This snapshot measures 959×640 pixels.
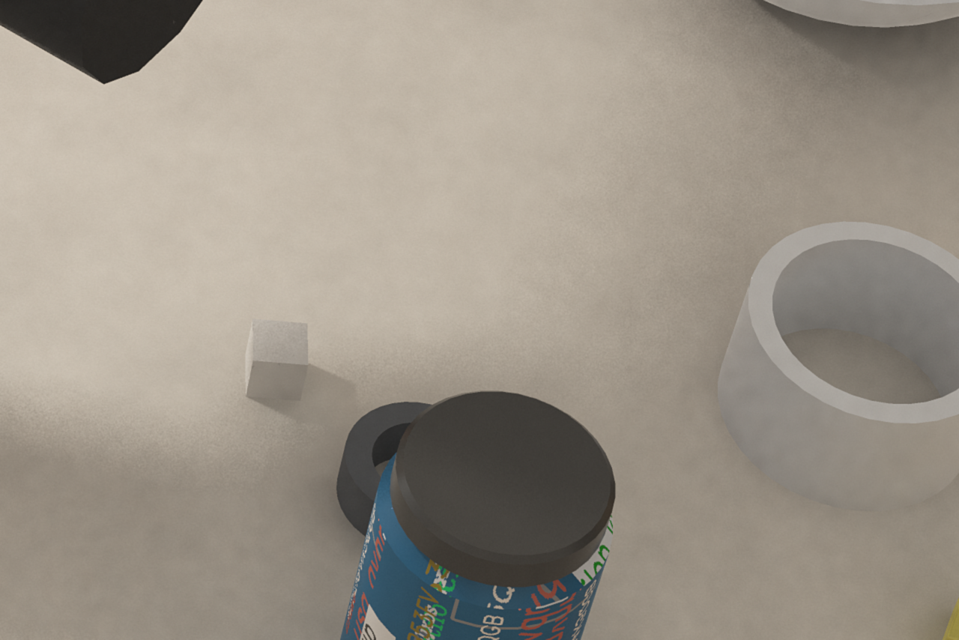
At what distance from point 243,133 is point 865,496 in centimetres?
26.6

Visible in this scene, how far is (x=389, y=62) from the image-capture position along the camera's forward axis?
1.442 metres

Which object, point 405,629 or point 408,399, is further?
point 408,399

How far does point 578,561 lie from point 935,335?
27.2cm

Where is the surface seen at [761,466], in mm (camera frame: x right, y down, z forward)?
(98, 51, 1339)

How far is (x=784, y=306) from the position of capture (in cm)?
136.9

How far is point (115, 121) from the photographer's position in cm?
139.7

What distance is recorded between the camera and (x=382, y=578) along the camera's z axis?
3.814 ft

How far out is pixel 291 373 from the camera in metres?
1.313

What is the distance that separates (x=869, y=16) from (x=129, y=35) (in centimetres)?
37.8

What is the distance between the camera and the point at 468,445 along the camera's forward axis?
1.156 metres

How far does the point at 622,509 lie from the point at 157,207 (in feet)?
0.667

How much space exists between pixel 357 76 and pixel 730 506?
0.758 ft

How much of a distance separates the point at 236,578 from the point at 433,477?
14.4cm

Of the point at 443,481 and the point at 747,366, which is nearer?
the point at 443,481

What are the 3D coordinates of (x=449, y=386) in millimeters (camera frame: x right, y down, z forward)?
(-10, 23, 1340)

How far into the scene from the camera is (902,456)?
4.314 ft

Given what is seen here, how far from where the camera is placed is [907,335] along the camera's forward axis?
138.3 centimetres

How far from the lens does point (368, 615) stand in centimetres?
117.9

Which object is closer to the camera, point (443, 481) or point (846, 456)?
point (443, 481)

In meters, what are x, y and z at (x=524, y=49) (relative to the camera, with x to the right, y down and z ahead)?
(0.017, -0.103, 1.460)
